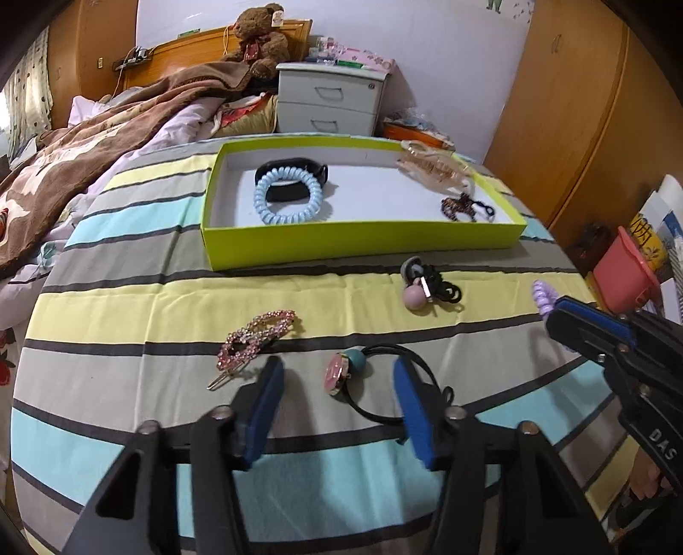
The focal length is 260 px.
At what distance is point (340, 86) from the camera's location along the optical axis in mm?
725

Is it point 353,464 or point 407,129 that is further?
point 407,129

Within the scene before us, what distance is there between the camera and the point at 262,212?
0.180 meters

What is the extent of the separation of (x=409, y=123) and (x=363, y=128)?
1.271ft

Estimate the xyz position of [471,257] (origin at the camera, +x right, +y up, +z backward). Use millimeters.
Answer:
(114, 31, -203)

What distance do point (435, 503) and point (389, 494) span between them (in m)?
0.026

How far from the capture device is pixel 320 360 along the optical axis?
0.133 m

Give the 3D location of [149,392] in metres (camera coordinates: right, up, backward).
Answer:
(-0.098, -0.051, -0.104)

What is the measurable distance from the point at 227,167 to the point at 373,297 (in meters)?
0.197

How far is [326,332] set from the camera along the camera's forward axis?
14.4 cm

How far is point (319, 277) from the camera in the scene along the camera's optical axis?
166 millimetres

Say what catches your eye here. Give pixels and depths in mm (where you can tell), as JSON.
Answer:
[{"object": "pink bucket", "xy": [628, 273]}, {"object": "dark beaded tie", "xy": [463, 206]}, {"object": "lime-green tray", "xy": [363, 244], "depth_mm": 170}, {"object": "purple spiral hair tie", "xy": [542, 294]}, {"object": "light-blue spiral hair tie", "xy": [293, 197]}, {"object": "pink rhinestone clip", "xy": [255, 337], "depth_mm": 129}]

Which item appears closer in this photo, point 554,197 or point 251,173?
point 251,173

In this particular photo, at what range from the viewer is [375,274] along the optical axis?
0.175 metres

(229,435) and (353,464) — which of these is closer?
(229,435)

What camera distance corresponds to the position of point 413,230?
0.557 ft

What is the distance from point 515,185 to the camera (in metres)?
0.797

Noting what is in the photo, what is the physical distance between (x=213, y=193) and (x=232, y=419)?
0.164 metres
